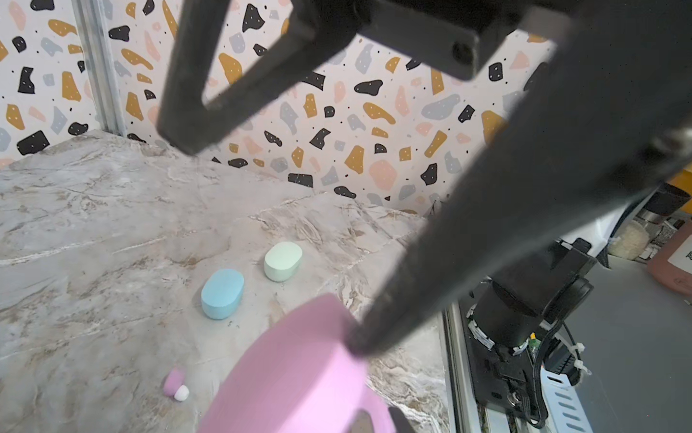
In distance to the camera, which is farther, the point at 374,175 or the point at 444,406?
the point at 374,175

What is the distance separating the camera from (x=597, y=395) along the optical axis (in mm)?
383

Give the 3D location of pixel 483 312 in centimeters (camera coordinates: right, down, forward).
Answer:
(16.0, 10.8, 39.6)

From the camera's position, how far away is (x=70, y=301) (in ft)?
1.026

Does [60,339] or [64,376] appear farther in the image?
[60,339]

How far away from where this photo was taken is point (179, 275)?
0.380m

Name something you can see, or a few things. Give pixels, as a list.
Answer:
- open pink case (280, 392)

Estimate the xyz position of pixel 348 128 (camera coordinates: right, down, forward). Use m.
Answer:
(-0.001, -0.160, 0.662)

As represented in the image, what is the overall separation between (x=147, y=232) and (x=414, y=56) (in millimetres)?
439

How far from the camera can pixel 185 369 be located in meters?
0.287

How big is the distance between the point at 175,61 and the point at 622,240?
31.15 inches

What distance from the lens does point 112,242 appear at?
39.8 cm

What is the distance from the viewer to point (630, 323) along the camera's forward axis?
505mm

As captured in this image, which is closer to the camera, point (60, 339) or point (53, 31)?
point (60, 339)

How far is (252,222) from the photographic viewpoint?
0.499m

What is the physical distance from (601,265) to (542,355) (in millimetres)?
323

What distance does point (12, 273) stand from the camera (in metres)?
0.323

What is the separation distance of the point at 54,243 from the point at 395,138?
57.5cm
